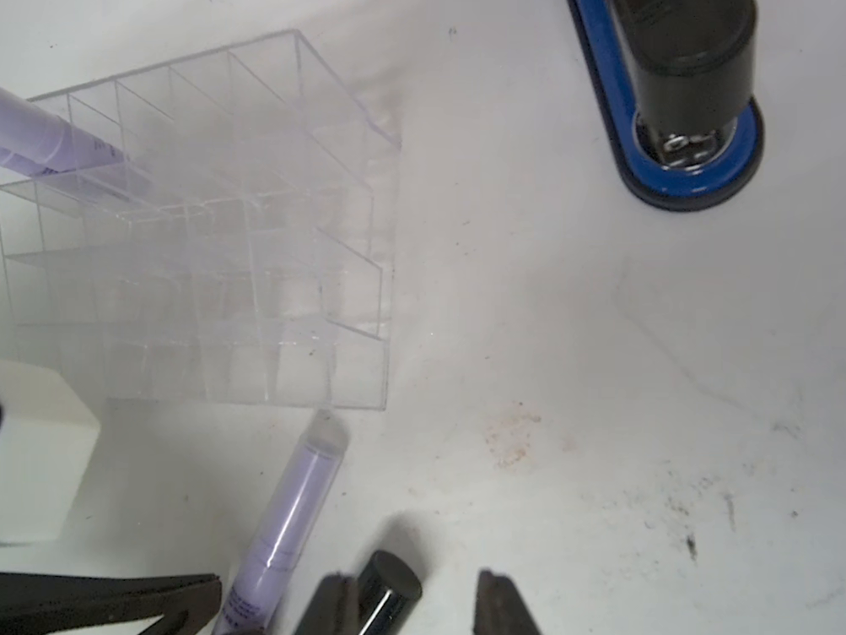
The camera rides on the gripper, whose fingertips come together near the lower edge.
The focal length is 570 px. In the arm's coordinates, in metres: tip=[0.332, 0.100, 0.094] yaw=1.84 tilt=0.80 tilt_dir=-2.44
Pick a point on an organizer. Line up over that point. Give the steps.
Organizer: pixel (199, 266)
Where the gripper would land: (526, 527)
Gap right in the image ≈ -0.142 m
Gap up in the image ≈ 0.093 m
Image right, in the arm's axes = (cos(yaw), sin(yaw)) = (cos(1.84), sin(1.84)) = (-0.266, 0.964)
Image up, in the arm's axes = (-sin(yaw), cos(yaw)) = (-0.964, -0.266)
Move = gap right * image right + gap up * image up = -0.142 * (-0.266, 0.964) + 0.093 * (-0.964, -0.266) = (-0.052, -0.162) m
Target = tip + move = (0.332, 0.100) + (-0.052, -0.162) = (0.280, -0.062) m
Distance to move = sqrt((-0.052)^2 + (-0.162)^2) = 0.170 m
Lined up to begin with (within 0.02 m)? 0.170 >= 0.02, so no
